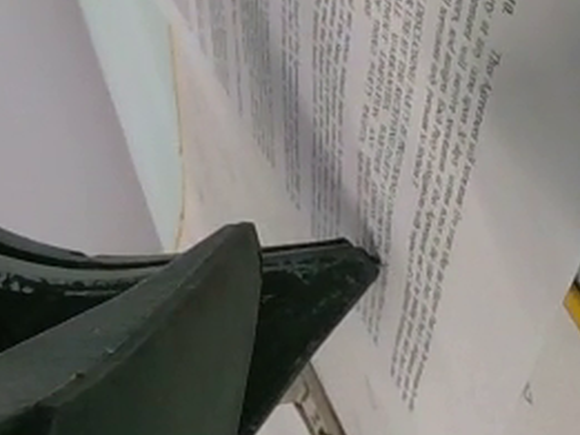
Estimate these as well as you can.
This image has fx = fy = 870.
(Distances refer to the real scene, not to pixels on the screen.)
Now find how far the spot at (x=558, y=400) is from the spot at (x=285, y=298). Approx. 8.7 centimeters.
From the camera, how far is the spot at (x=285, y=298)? Approx. 24.4 centimeters.
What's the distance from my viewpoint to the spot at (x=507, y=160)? Approx. 16.8 centimeters.
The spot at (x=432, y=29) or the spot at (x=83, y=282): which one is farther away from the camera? The spot at (x=83, y=282).
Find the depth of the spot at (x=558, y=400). Approx. 17.9 centimeters.
